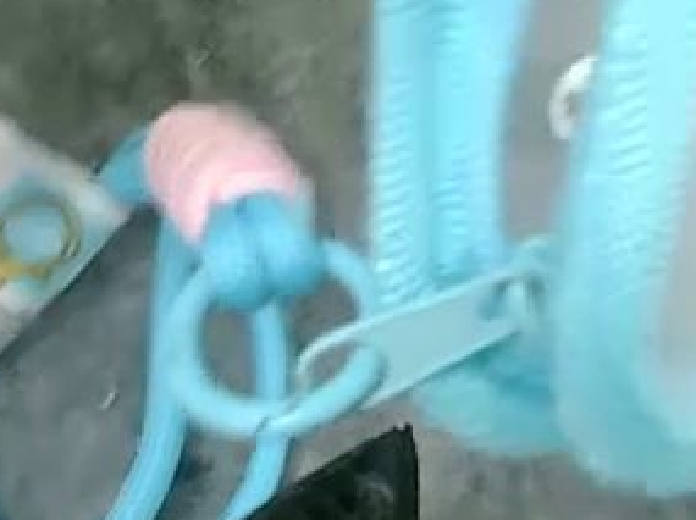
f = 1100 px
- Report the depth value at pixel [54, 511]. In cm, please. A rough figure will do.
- 17cm from the camera.
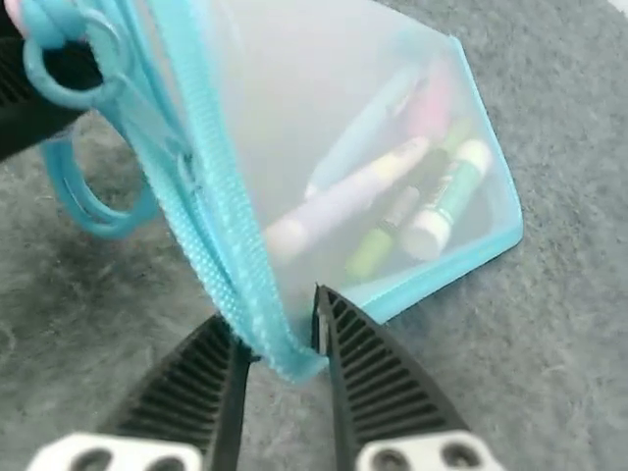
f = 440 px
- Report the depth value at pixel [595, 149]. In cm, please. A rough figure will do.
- 29cm from the camera.
